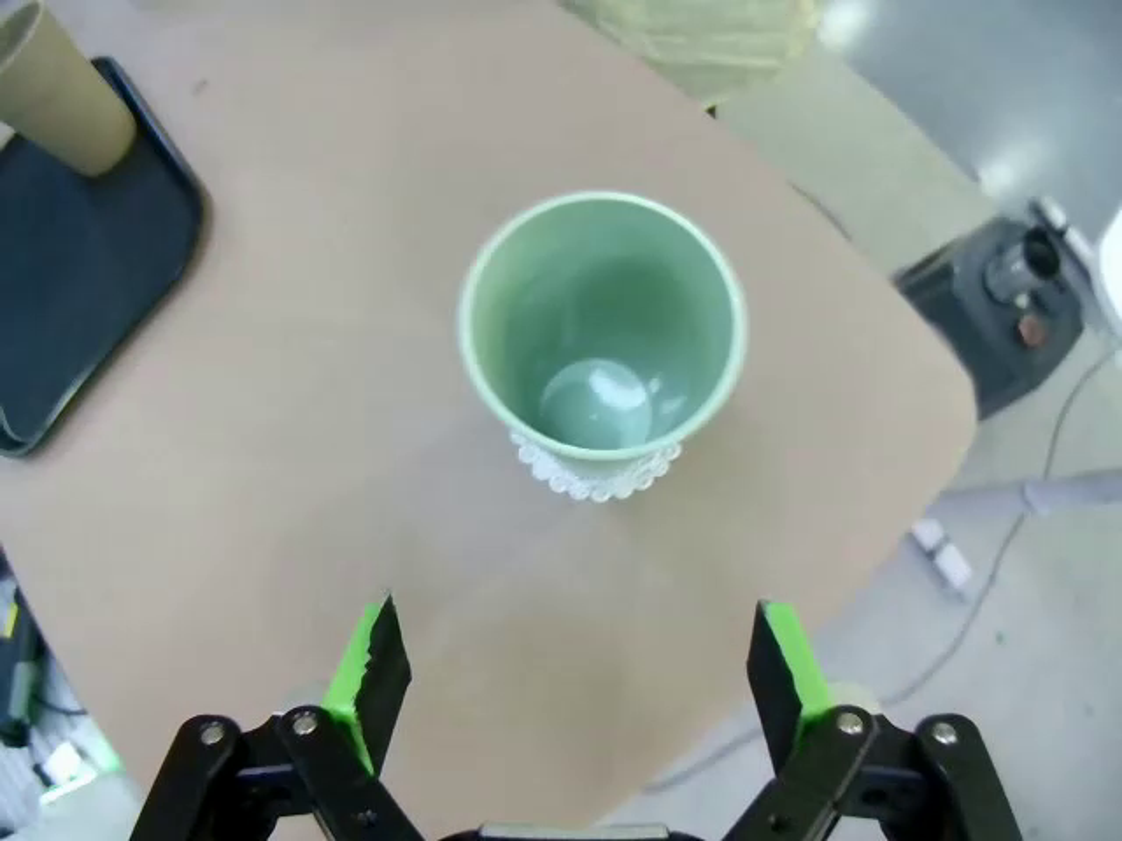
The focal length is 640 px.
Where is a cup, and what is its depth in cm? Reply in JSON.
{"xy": [605, 314], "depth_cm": 28.2}
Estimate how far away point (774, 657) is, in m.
0.12
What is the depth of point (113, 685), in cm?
33.2
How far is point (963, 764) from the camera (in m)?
0.07
